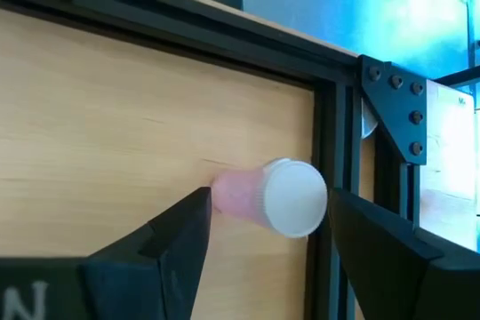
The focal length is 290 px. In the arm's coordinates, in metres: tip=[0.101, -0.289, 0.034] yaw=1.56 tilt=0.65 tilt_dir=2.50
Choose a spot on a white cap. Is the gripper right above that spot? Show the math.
White cap: at (270, 196)
Spot straight below the gripper: (268, 208)
Offset right in the image ≈ -0.005 m
Offset up in the image ≈ 0.004 m
Image right, in the arm's axes = (cos(yaw), sin(yaw)) = (cos(1.56), sin(1.56)) = (0.011, 1.000)
Image up, in the arm's axes = (-sin(yaw), cos(yaw)) = (-1.000, 0.011)
Move = offset right * image right + offset up * image up = -0.005 * (0.011, 1.000) + 0.004 * (-1.000, 0.011) = (-0.004, -0.005) m
Target = tip + move = (0.101, -0.289) + (-0.004, -0.005) = (0.097, -0.294) m
Distance to move = sqrt((-0.004)^2 + (-0.005)^2) = 0.006 m
Lined up (within 0.02 m)? 0.006 < 0.02, so yes
